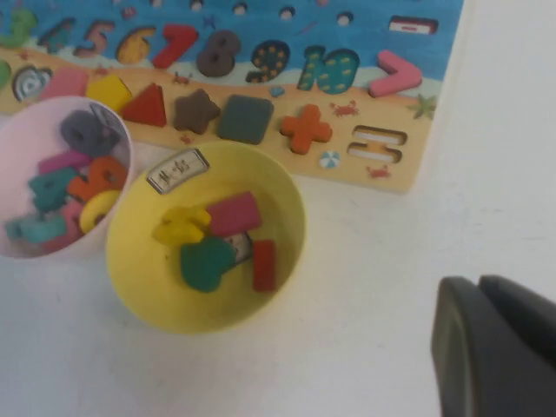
the yellow bowl breadth ... 12.3 cm
the teal heart at [205, 260] breadth ... 3.2 cm
Distance (the teal heart at [205, 260], the yellow bowl at [143, 267]) ... 4.1 cm
